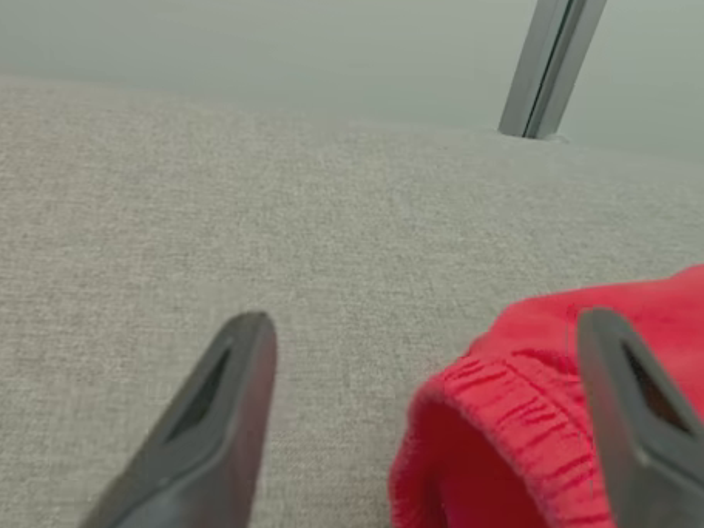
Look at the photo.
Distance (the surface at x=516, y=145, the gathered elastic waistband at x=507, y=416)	307 mm
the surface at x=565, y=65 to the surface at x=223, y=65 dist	321 mm
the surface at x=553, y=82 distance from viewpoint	730 mm
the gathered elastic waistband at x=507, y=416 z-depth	130 mm
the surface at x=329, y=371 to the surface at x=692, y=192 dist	271 mm
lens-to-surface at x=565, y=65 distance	720 mm
